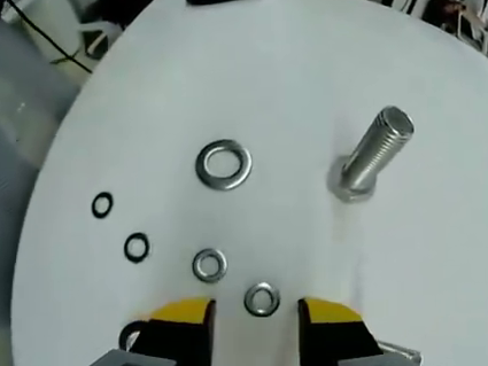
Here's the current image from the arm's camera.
To slide the washer near [217, 183] away from the threaded large bolt near [353, 177], which way should I push it, right or left, from the camera's view? left
Placing cropped thumbnails of the threaded large bolt near [353, 177] and the washer near [217, 183] side by side in their original left-to-right order, which would be at the left end, the washer near [217, 183] or the threaded large bolt near [353, 177]? the washer
